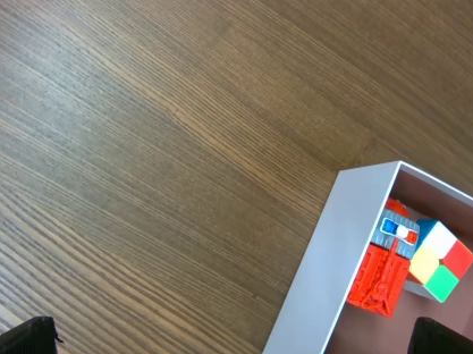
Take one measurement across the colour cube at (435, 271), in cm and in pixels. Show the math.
Physical size ≈ 5.9 cm
Opposite edges: (427, 297), (449, 230)
Size in pixels = √((449 − 427)² + (297 − 230)²) = 71 px
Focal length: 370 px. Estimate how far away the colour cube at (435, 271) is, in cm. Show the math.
Depth = focal length × physical size / size in pixels = 370 × 5.9 / 71 = 30.7 cm
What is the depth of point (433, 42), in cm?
35.7
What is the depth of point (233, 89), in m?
0.322
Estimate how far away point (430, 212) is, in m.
0.331
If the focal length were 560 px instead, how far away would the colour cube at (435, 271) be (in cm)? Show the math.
Depth = focal length × physical size / size in pixels = 560 × 5.9 / 71 = 46.5 cm
